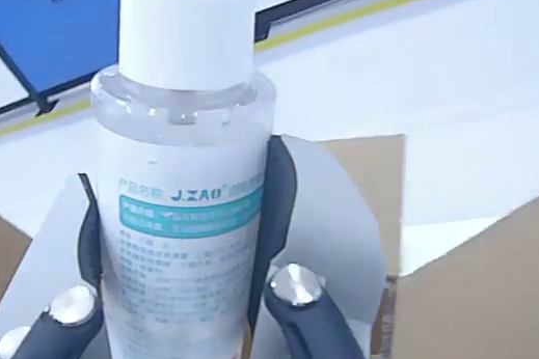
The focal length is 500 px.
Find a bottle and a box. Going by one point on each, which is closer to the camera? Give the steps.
Bottle: at (184, 111), depth: about 9.1 cm
Box: at (469, 332), depth: about 22.7 cm
Compare the depths: 9.1 < 22.7
Closer to the camera: bottle
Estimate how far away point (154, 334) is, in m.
0.112
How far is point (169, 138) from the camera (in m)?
0.091
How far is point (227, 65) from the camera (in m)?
0.092
